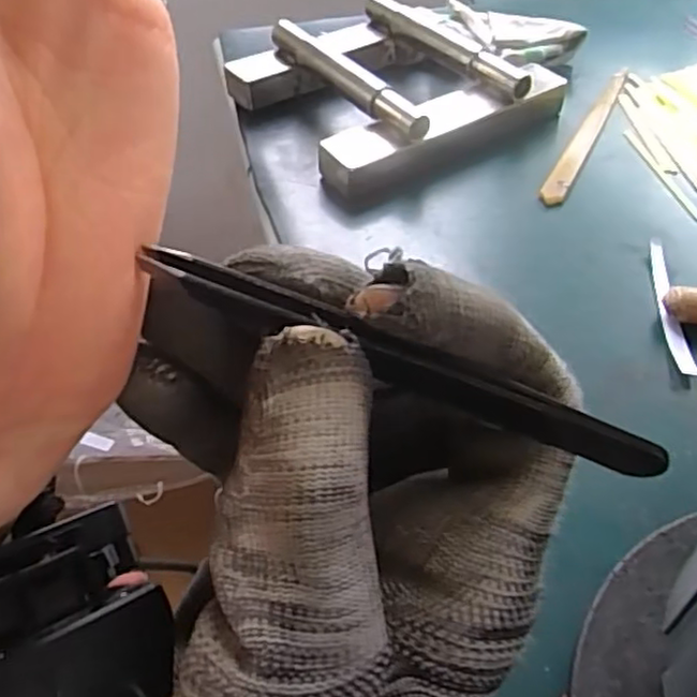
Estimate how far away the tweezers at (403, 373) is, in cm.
11.9
